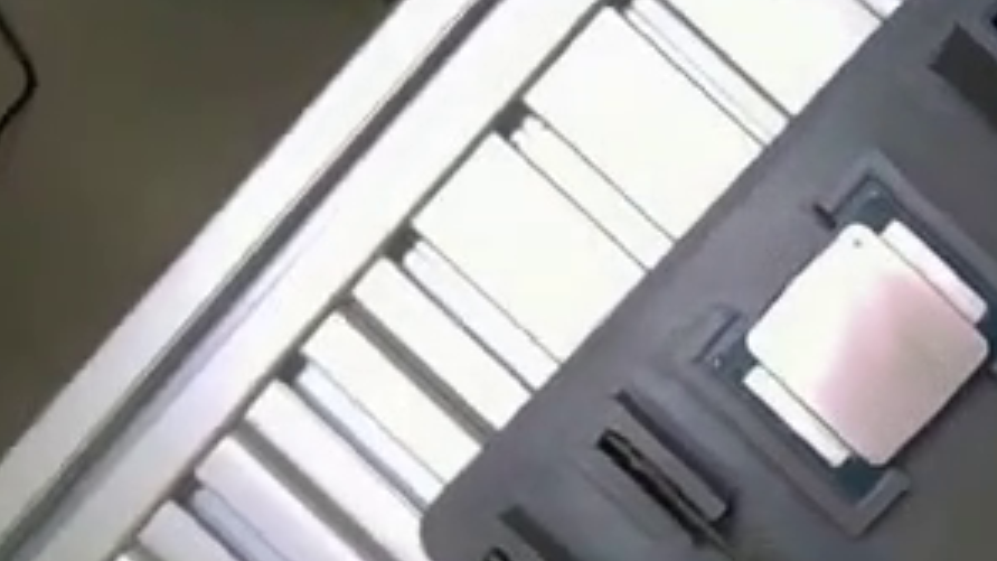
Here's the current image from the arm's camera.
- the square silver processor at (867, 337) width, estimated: 4.4 cm.
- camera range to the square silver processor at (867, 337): 28.7 cm.
